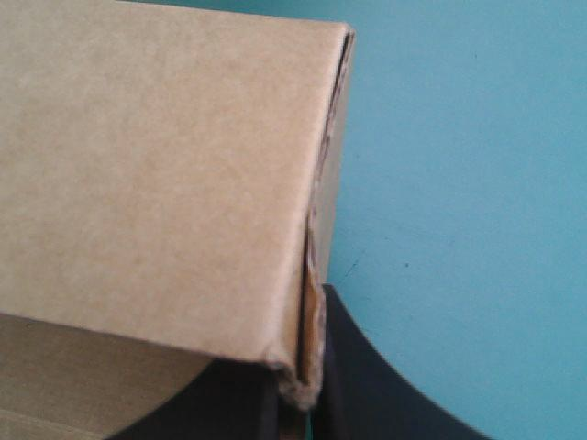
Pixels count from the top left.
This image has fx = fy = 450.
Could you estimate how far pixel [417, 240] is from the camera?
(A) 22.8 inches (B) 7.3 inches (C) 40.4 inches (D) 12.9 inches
D
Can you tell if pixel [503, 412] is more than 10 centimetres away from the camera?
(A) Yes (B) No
A
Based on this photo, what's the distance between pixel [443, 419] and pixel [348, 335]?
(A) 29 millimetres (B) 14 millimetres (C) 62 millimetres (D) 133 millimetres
A
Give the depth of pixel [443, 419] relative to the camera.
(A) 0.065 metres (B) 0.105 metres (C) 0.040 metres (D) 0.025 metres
A
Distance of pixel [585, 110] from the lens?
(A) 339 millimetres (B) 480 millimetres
A
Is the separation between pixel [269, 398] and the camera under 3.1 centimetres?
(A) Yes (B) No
B
